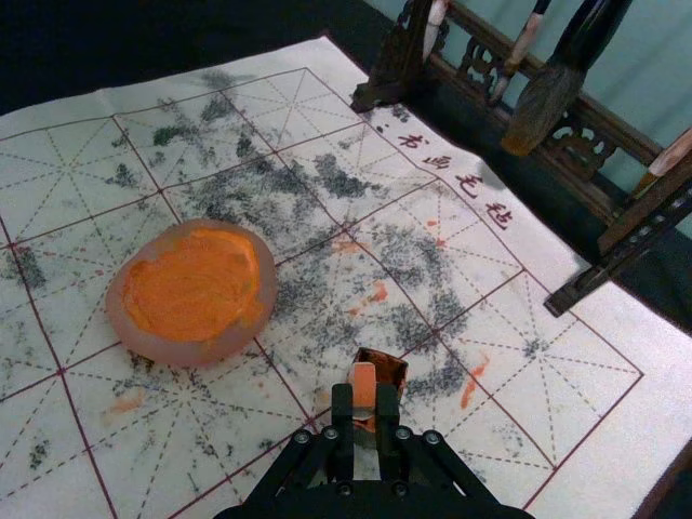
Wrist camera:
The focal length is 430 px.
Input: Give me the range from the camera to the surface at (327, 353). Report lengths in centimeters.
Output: 25.7
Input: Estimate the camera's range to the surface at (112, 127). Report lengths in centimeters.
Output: 34.7
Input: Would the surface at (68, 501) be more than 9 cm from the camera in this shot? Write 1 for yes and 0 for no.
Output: 1
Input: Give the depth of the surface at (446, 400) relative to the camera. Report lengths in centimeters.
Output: 25.2
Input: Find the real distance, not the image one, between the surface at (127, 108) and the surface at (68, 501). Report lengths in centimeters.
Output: 30.1
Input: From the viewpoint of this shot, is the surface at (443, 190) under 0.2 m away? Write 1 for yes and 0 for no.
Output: 0
